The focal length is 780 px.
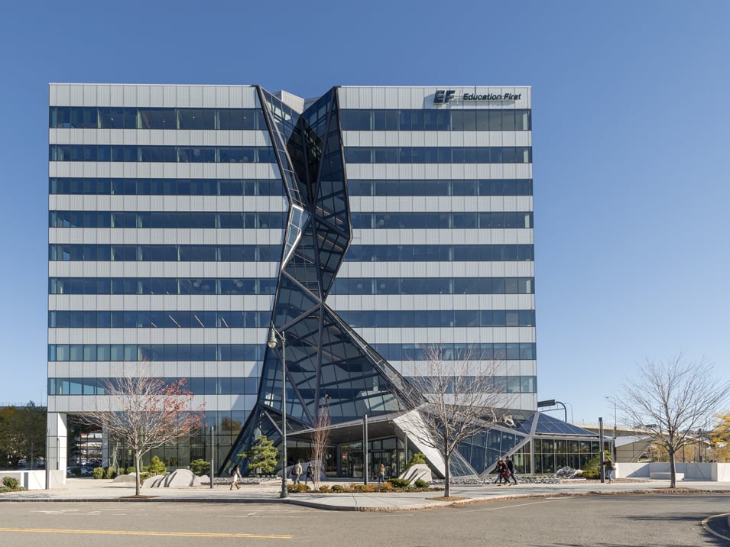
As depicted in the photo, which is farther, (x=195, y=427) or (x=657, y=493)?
(x=195, y=427)

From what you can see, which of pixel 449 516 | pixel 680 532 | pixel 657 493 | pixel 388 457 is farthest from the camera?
pixel 388 457

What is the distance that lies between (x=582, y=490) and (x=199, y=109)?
1682 inches

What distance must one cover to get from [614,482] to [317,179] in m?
33.1

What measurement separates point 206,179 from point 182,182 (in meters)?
1.96

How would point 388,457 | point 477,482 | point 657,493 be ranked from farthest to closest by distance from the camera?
point 388,457 → point 477,482 → point 657,493

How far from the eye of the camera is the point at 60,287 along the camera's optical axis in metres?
63.3

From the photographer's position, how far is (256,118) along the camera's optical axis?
213 feet

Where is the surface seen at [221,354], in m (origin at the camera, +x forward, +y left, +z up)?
(63.50, 11.70, -6.56)

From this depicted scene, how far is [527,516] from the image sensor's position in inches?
1029

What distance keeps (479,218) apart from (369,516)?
132 feet

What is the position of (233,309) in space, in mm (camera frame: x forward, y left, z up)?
(63740, 10749, -2903)

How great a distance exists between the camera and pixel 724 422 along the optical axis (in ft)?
241

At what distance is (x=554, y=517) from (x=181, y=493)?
78.4 ft

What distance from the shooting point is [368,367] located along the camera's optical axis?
5981cm

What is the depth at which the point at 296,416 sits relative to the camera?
6031cm

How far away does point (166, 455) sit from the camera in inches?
2514

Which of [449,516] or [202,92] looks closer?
[449,516]

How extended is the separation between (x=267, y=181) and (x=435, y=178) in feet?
45.5

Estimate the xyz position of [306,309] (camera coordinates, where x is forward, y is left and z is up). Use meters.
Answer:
(62.80, 4.68, -2.92)

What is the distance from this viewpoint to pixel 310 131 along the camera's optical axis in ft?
219

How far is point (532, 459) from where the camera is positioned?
196ft

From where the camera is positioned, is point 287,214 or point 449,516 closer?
point 449,516
